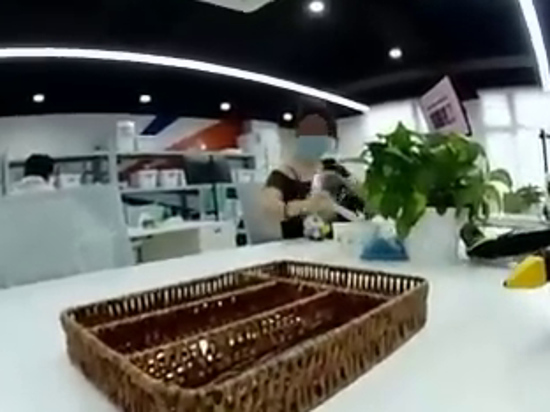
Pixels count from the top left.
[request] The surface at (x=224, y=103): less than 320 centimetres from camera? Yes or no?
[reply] No
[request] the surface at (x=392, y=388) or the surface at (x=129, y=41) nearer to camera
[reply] Depth-wise, of the surface at (x=392, y=388) and the surface at (x=129, y=41), the nearer is the surface at (x=392, y=388).
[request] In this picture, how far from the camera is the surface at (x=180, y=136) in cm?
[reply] The surface at (x=180, y=136) lies at roughly 600 centimetres from the camera.
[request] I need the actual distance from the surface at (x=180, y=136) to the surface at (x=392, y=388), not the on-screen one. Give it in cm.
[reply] The distance separating the surface at (x=180, y=136) and the surface at (x=392, y=388) is roughly 611 centimetres.
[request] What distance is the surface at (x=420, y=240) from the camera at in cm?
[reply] The range from the camera to the surface at (x=420, y=240) is 81 centimetres.
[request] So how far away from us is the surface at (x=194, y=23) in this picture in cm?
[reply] In this image, the depth of the surface at (x=194, y=23) is roughly 337 centimetres.
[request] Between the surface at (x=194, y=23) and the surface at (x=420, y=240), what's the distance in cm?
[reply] The estimated distance from the surface at (x=420, y=240) to the surface at (x=194, y=23) is 338 centimetres.
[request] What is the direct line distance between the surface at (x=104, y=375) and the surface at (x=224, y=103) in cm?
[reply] The actual distance between the surface at (x=104, y=375) and the surface at (x=224, y=103) is close to 612 centimetres.
